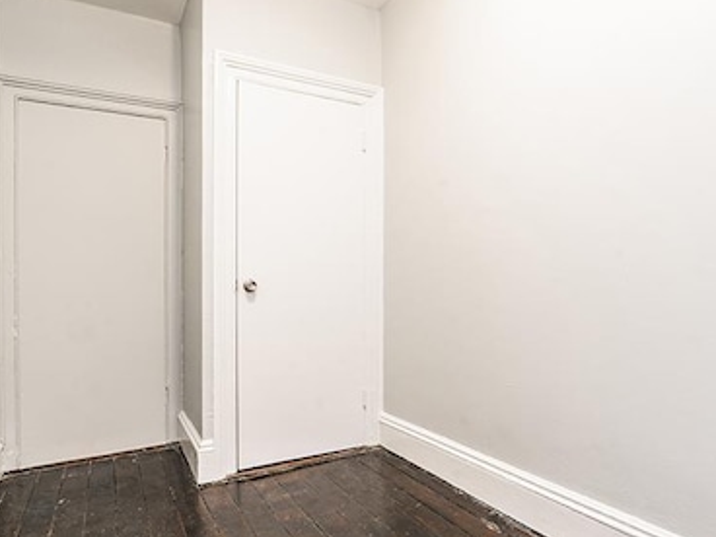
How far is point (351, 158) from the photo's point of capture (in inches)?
123

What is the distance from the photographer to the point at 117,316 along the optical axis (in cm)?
336

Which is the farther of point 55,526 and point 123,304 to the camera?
point 123,304

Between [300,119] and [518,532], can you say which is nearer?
[518,532]

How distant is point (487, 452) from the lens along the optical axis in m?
2.24

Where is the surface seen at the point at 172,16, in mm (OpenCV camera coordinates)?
(-1049, -1464, 3490)

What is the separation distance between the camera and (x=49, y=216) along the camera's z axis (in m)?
3.28

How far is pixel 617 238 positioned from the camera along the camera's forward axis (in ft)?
5.46

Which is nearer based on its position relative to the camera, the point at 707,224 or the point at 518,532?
the point at 707,224

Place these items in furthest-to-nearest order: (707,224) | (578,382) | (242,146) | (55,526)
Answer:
(242,146), (55,526), (578,382), (707,224)

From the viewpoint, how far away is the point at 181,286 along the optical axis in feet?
11.3

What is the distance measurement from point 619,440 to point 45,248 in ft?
10.2

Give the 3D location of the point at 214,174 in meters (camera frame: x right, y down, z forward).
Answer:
(-0.68, -0.45, 2.84)

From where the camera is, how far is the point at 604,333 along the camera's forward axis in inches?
66.9

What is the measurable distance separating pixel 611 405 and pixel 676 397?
0.24 m

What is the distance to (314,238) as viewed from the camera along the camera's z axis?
303 cm

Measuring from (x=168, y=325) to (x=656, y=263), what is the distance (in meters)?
2.83

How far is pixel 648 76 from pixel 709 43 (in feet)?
0.63

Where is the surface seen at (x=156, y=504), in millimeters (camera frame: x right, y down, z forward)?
(-880, 1068, 2492)

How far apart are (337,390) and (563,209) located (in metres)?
1.71

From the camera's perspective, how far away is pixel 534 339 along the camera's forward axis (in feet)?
6.55

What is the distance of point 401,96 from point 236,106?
86 centimetres

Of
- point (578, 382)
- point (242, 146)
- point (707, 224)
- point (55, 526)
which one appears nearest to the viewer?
point (707, 224)
